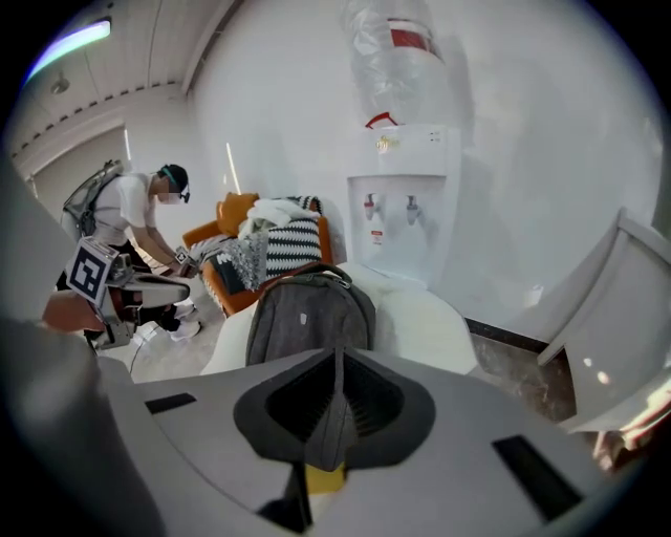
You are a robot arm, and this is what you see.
How far would I have to move to get from the dispenser @ x=404, y=200 to the seat @ x=419, y=320 in a straight line?
A) 4.9 in B) 1.1 in C) 2.3 in D) 10.3 in
-> D) 10.3 in
what is distance of the seat @ x=419, y=320 to the camera
A) 7.0 in B) 11.3 in
-> B) 11.3 in
Where along the depth axis is the spot at pixel x=481, y=206, counting from the camera?
A) 32.7 in B) 16.6 in
-> B) 16.6 in
What's the camera's distance to the spot at pixel x=405, y=318?
A) 7.9 in B) 12.0 in C) 28.0 in D) 18.3 in
-> B) 12.0 in
distance camera the dispenser @ x=404, y=200
A) 4.0 in B) 13.0 in C) 7.2 in
-> B) 13.0 in
